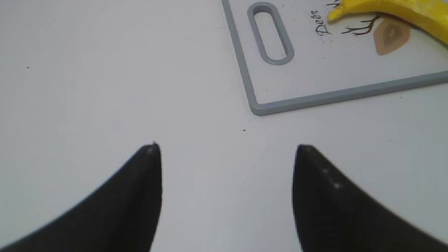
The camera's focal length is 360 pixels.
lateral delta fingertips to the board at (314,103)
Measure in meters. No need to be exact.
0.10 meters to the right.
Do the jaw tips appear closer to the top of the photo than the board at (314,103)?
No.
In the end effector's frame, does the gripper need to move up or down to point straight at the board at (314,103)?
Down.
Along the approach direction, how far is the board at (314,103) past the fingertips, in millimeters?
257 millimeters.
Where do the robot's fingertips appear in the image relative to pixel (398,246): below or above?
Above.
